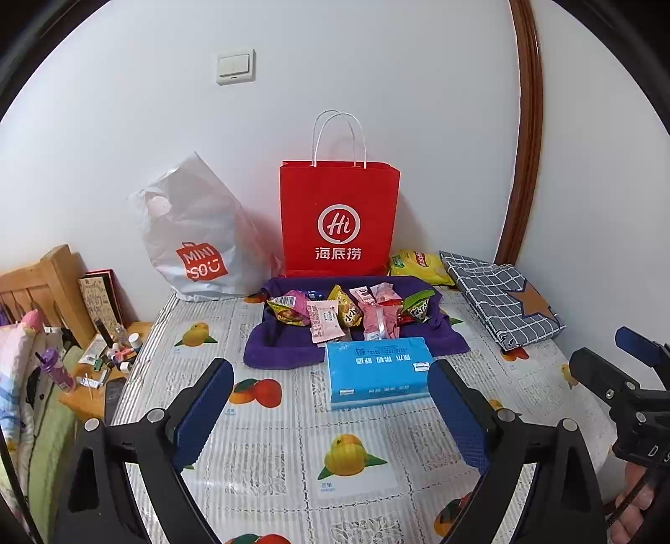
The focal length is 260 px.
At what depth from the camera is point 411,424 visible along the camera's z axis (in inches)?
12.49

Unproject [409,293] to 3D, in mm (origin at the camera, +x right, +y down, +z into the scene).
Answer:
(180, 6, 566)

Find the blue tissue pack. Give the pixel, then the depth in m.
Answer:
[379, 373], 0.326 m

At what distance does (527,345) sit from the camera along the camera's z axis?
434 mm

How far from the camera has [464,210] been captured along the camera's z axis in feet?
2.102

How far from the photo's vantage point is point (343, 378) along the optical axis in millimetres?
320

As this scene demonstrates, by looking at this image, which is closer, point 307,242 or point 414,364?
point 414,364

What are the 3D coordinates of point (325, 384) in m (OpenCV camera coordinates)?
(-0.007, 0.144, 0.376)

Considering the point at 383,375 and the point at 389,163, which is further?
the point at 389,163

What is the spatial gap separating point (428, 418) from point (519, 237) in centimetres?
66.0

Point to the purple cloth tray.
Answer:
[277, 347]

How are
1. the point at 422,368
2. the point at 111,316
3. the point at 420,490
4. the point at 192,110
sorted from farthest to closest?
1. the point at 111,316
2. the point at 192,110
3. the point at 422,368
4. the point at 420,490

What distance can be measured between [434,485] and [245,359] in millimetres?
339

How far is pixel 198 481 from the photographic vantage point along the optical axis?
0.222 meters

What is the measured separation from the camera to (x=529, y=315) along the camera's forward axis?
486mm

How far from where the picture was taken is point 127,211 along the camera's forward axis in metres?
0.516

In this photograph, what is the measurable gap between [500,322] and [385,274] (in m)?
0.285

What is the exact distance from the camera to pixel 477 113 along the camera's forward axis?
48.2cm

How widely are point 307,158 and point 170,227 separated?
1.087 feet
